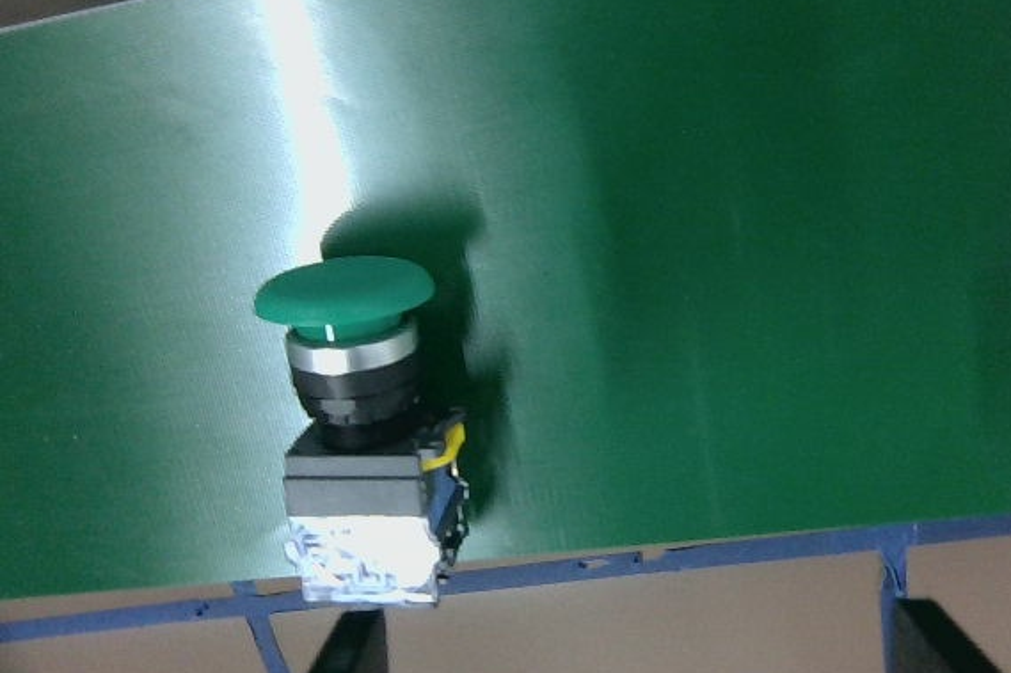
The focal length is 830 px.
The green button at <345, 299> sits 16.9 cm from the camera.
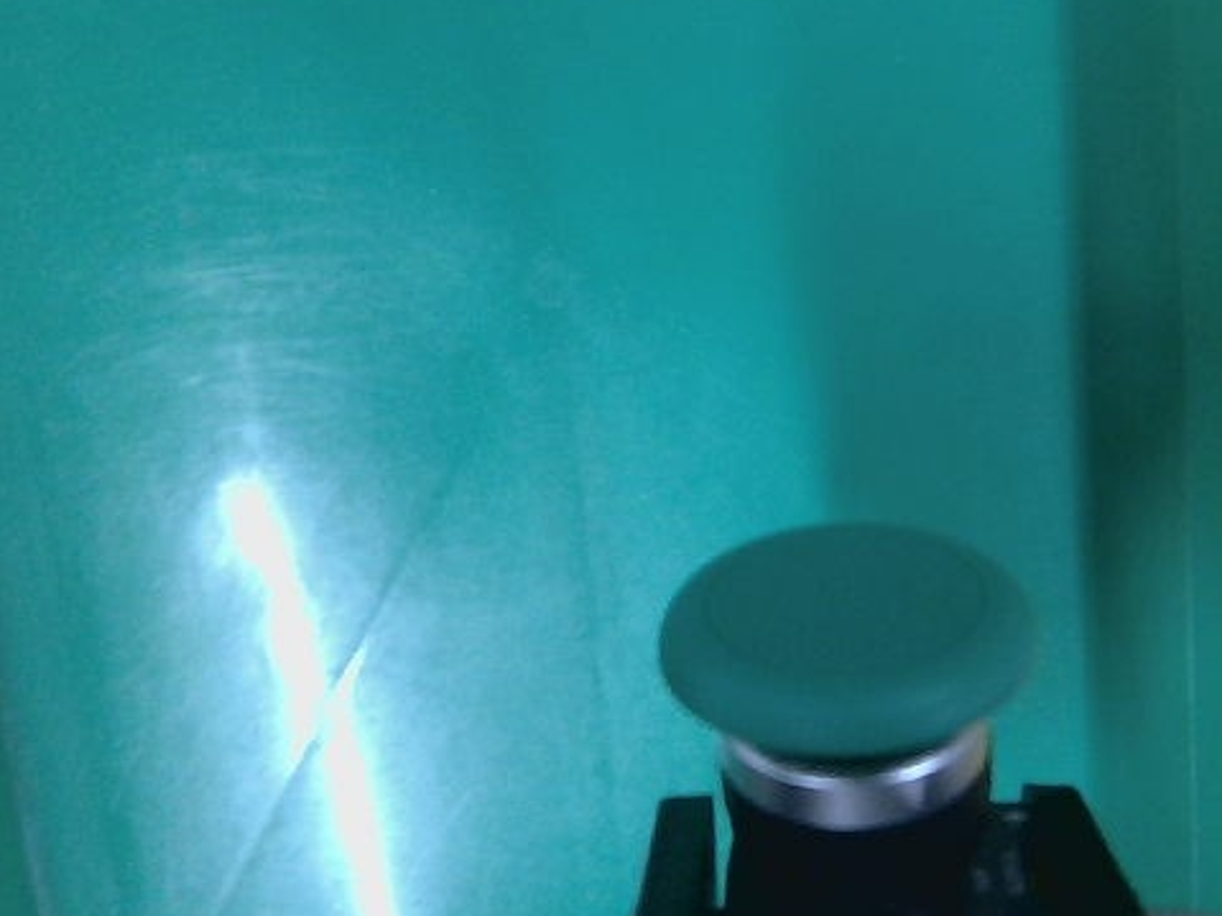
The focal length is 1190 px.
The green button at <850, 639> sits 12.9 cm from the camera.
